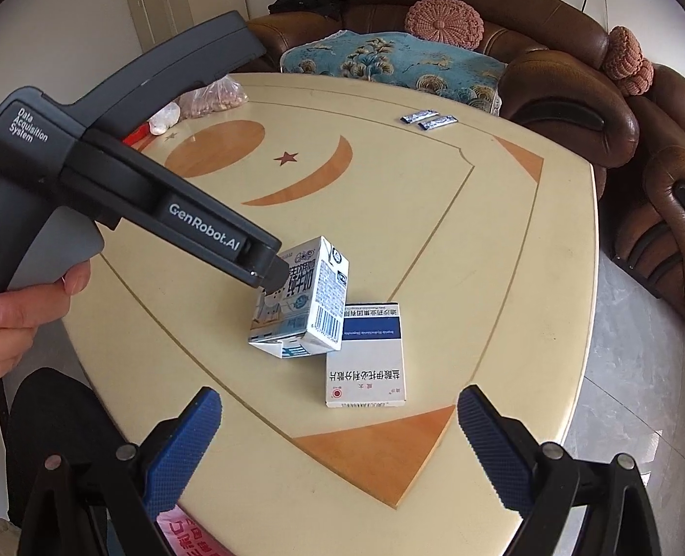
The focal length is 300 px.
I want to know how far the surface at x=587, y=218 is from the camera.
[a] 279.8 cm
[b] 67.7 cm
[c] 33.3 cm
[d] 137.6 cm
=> c
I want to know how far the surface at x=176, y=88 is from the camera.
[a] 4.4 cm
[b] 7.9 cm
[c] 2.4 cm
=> b
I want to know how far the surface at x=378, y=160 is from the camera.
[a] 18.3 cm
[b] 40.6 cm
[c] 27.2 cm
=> b
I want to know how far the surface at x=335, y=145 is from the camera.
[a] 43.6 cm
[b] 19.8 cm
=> a
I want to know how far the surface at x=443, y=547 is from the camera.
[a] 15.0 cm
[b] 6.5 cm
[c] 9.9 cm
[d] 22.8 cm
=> a
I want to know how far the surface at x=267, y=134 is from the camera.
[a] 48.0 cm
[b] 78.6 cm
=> a
